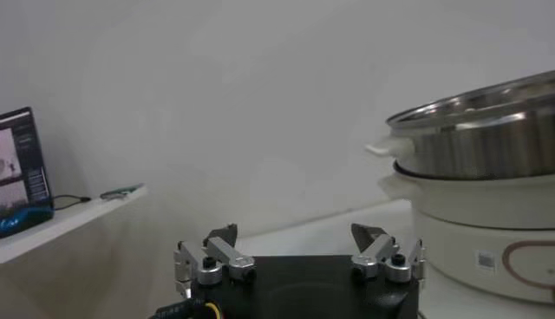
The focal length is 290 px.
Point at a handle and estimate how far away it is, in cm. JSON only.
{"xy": [394, 146], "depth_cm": 37.2}
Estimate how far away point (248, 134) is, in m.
0.713
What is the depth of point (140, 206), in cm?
77.4
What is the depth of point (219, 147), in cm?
72.5
